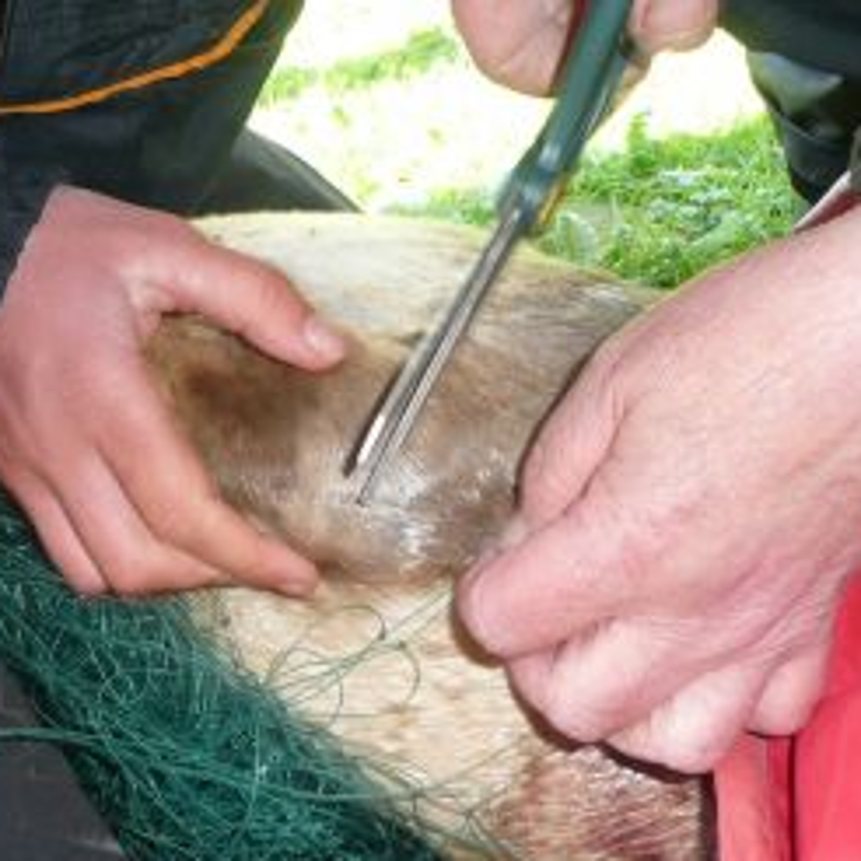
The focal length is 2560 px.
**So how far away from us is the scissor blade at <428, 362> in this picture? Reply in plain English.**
Roughly 820 mm.

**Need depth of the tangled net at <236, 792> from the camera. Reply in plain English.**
It's about 943 mm away.

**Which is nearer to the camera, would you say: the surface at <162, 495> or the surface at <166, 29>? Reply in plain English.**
I'd say the surface at <162, 495>.

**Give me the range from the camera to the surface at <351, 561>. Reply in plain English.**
Depth: 860 mm.

